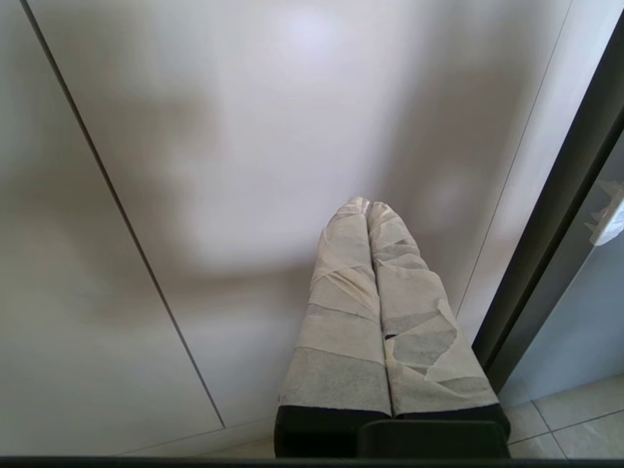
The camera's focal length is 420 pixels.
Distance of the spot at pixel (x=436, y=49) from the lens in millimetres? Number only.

408

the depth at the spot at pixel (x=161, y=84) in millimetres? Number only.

374

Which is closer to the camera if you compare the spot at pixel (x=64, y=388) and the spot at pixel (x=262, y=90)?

spot at pixel (x=262, y=90)

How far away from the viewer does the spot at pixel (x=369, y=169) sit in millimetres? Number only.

495

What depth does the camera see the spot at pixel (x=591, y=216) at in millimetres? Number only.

558

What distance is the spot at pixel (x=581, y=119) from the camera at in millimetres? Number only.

538

